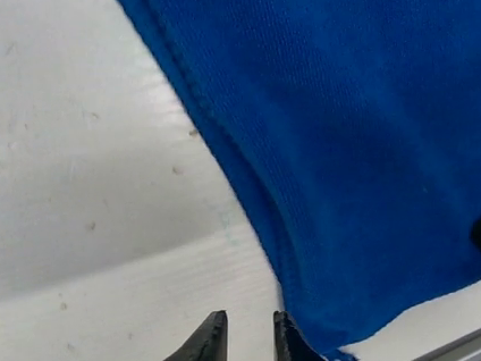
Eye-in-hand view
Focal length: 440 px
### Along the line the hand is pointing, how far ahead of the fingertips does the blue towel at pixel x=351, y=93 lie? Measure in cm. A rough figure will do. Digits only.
7

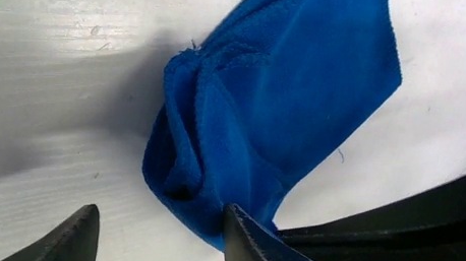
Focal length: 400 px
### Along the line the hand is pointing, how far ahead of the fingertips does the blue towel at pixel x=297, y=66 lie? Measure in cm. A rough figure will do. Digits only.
10

